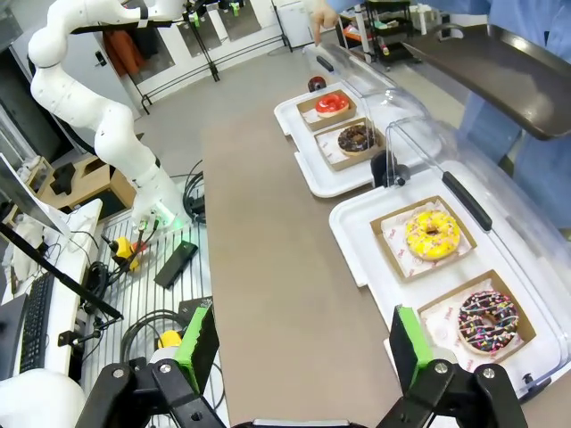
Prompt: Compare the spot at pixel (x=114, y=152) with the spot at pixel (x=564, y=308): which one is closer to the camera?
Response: the spot at pixel (x=564, y=308)

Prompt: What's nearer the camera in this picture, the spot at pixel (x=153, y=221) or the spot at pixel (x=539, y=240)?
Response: The spot at pixel (x=539, y=240) is closest.

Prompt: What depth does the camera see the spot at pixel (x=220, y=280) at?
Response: 61.7 centimetres from the camera.

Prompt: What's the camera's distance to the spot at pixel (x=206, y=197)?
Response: Roughly 80.4 centimetres.

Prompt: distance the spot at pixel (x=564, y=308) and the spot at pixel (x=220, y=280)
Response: Approximately 61.7 centimetres.

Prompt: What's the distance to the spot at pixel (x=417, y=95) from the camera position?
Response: Roughly 232.7 centimetres.

